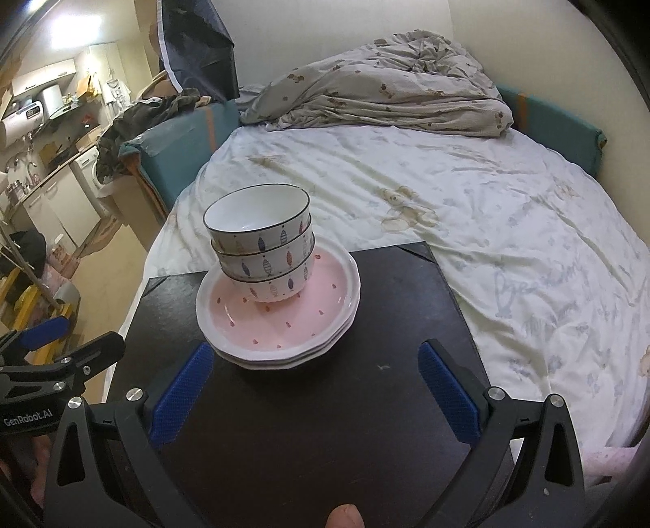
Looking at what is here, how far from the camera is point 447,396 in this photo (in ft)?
0.248

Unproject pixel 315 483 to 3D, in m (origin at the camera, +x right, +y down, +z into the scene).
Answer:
(0.001, 0.195, 0.168)

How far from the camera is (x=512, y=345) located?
213 mm

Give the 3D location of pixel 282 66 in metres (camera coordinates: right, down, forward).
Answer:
(-0.199, -1.271, 1.171)

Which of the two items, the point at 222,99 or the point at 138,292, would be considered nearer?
the point at 138,292

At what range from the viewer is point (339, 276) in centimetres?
30.3

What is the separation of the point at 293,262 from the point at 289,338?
0.082 meters

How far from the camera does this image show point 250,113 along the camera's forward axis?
107.3cm

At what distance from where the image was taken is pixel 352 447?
0.621 ft

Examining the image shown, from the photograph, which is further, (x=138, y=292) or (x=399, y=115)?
(x=399, y=115)

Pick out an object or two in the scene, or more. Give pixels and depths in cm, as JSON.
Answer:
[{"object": "board", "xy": [325, 426], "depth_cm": 20.9}, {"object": "rumpled duvet", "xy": [386, 97], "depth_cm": 80.1}, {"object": "white patterned bedsheet", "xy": [507, 252], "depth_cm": 29.9}]

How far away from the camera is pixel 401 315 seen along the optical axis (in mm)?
286

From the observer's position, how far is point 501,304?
0.823 feet

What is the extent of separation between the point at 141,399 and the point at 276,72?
1705mm

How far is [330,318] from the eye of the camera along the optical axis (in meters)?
0.266

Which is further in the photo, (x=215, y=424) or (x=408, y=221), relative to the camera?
(x=408, y=221)

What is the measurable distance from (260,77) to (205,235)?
134.0 centimetres

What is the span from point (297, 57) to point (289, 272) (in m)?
1.611
